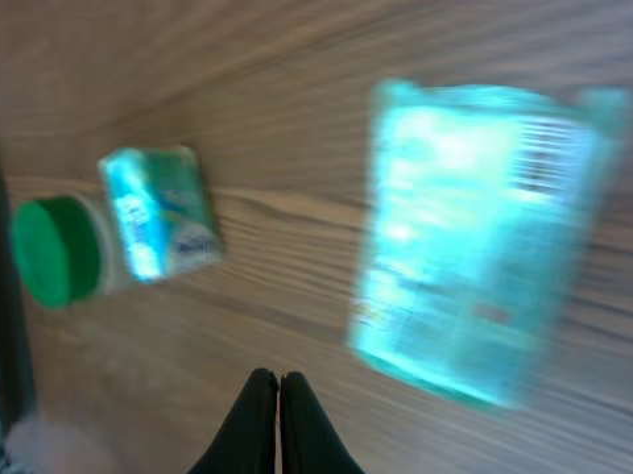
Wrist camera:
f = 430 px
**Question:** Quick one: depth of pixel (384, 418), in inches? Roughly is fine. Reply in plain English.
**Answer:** Pixel (384, 418) appears at a camera distance of 9 in.

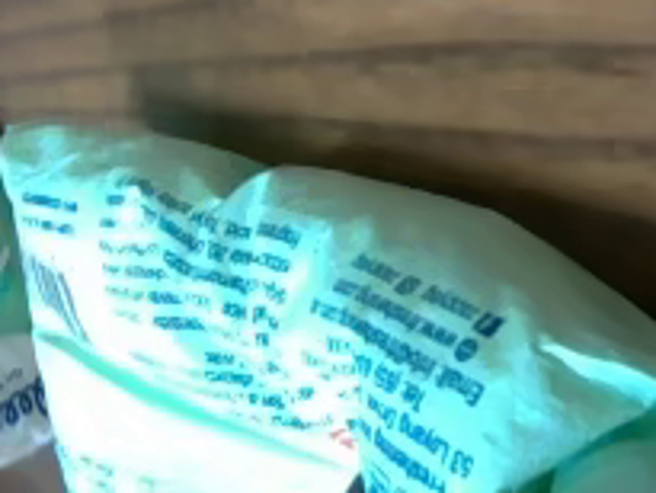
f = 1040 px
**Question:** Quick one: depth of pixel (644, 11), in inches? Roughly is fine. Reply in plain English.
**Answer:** Pixel (644, 11) appears at a camera distance of 3 in.

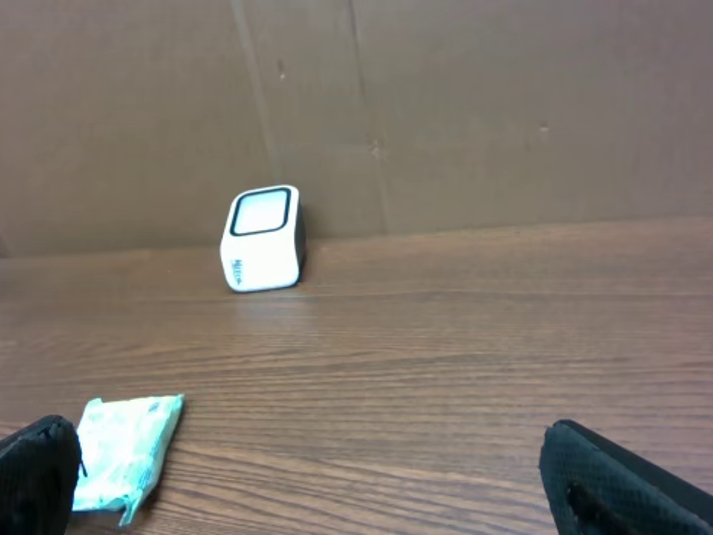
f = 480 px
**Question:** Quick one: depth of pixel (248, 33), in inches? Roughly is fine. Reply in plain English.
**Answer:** Pixel (248, 33) appears at a camera distance of 22 in.

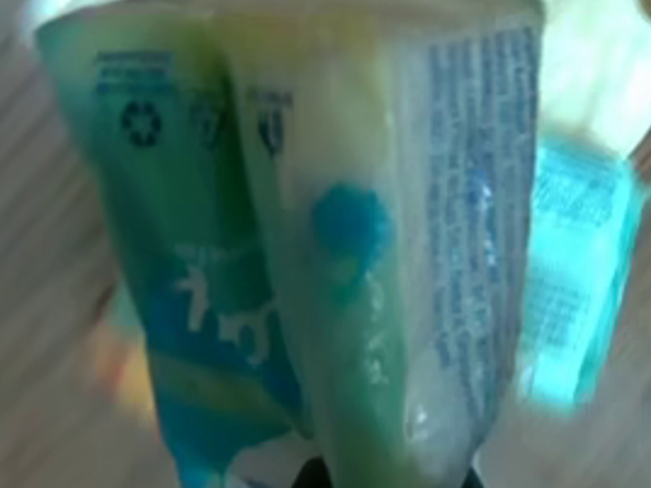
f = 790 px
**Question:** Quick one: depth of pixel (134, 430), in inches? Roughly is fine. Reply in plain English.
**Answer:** Pixel (134, 430) appears at a camera distance of 9 in.

